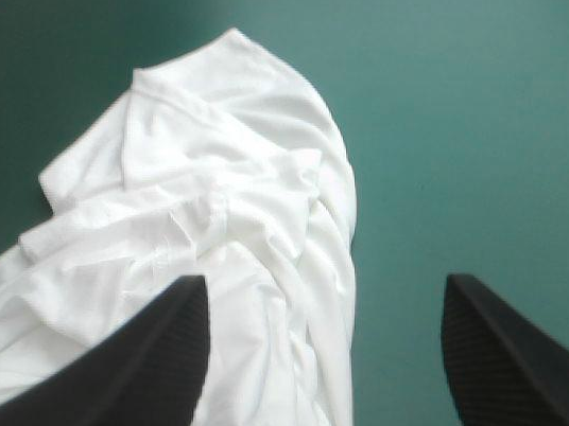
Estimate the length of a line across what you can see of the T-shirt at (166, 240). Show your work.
Physical size ≈ 21.9 cm
Endpoints: (19, 239), (351, 242)
Size in pixels = √((351 − 19)² + (242 − 239)²) = 332 px
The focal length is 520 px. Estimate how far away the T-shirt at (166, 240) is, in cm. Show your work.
Depth = focal length × physical size / size in pixels = 520 × 21.9 / 332 = 34.3 cm
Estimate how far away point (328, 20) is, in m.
0.548
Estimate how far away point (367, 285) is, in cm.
33.8
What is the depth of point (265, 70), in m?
0.484
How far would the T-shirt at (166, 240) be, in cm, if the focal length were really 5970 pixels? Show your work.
Depth = focal length × physical size / size in pixels = 5970 × 21.9 / 332 = 393.8 cm
